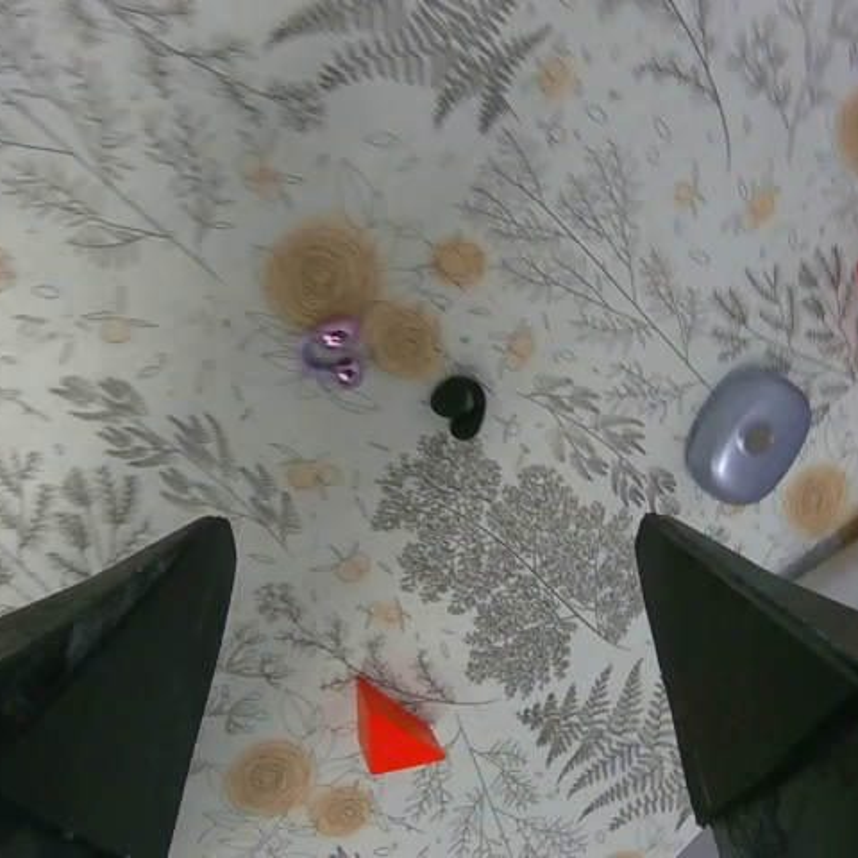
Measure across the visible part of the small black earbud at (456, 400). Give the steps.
Actual size ~ 2.4 cm
Opposite edges: (440, 383), (480, 424)
Size in pixels = sqrt((480 - 440)**2 + (424 - 383)**2) = 57 px
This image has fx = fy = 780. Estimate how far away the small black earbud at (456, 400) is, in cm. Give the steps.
Depth = focal length * actual size / size in pixels = 780 * 2.4 / 57 = 32.8 cm
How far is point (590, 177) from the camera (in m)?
0.320
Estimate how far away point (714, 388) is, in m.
0.366
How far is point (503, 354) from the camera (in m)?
0.327
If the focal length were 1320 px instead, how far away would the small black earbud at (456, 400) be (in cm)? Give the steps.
Depth = focal length * actual size / size in pixels = 1320 * 2.4 / 57 = 55.6 cm
